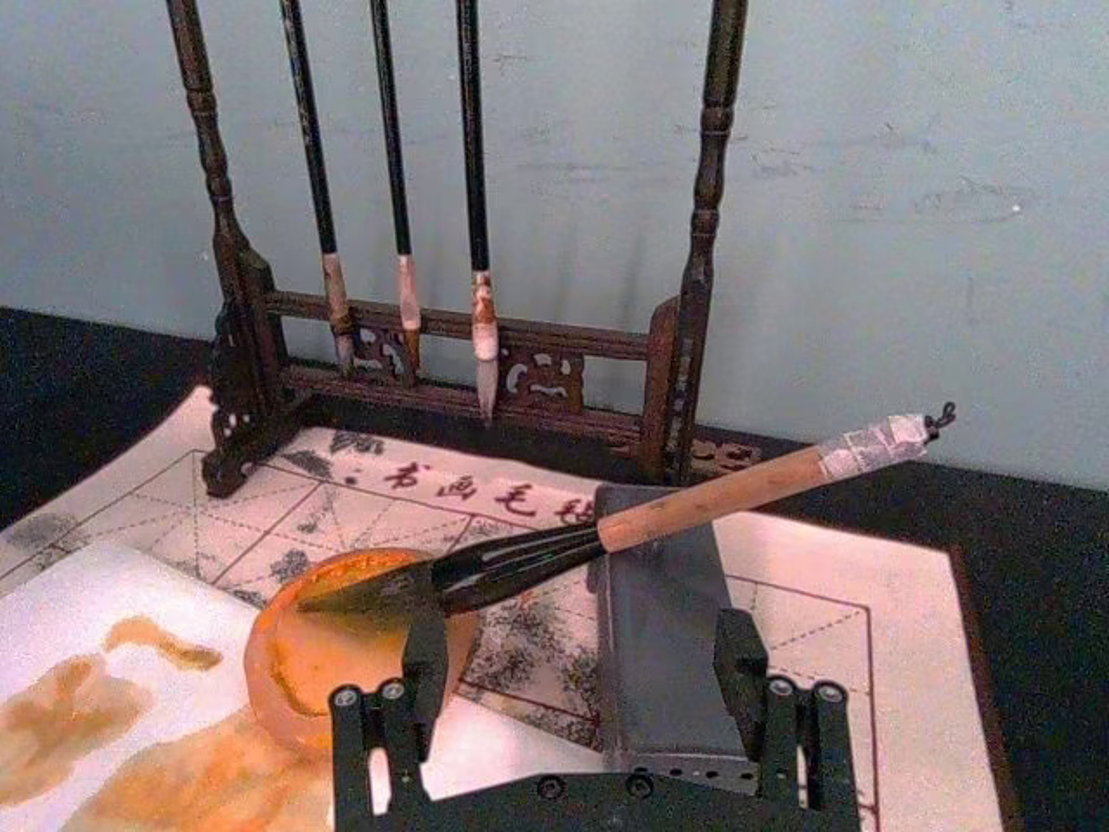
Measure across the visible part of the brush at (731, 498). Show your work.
Physical size ≈ 22.7 cm
Edge pixels: (351, 613), (938, 436)
Apparent size = sqrt((938 - 351)^2 + (613 - 436)^2) = 613 px
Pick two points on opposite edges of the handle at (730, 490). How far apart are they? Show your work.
Physical size ≈ 11.3 cm
Edge pixels: (598, 532), (927, 429)
Apparent size = sqrt((927 - 598)^2 + (532 - 429)^2) = 345 px
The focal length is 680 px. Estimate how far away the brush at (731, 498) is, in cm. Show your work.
Distance from the camera = focal length * physical size / apparent size = 680 * 22.7 / 613 = 25.2 cm
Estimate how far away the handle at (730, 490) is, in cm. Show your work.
Distance from the camera = focal length * physical size / apparent size = 680 * 11.3 / 345 = 22.3 cm
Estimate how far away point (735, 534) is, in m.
0.360
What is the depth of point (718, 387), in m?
0.452
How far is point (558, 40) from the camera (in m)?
0.381
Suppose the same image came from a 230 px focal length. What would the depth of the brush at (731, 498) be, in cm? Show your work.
Distance from the camera = focal length * physical size / apparent size = 230 * 22.7 / 613 = 8.5 cm
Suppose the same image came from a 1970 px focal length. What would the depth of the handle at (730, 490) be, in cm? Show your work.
Distance from the camera = focal length * physical size / apparent size = 1970 * 11.3 / 345 = 64.5 cm
